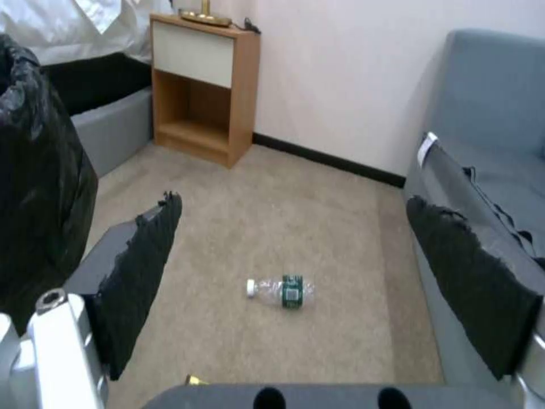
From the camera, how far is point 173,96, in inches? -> approximately 54.4in
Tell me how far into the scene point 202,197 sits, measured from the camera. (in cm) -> approximately 107.4cm
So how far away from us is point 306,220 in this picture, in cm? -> approximately 107.7cm
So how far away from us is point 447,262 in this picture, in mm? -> approximately 97mm
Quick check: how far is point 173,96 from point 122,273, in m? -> approximately 1.446m
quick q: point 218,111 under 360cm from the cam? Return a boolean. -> true
